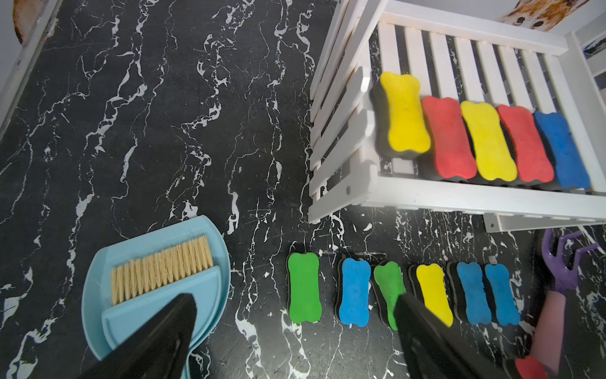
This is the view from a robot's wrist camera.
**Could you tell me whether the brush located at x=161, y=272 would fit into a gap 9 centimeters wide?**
yes

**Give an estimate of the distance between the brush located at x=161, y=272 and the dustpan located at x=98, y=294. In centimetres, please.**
The vector from the brush located at x=161, y=272 to the dustpan located at x=98, y=294 has a length of 6.2 centimeters.

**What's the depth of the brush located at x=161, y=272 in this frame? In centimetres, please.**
The image puts the brush located at x=161, y=272 at a depth of 24.1 centimeters.

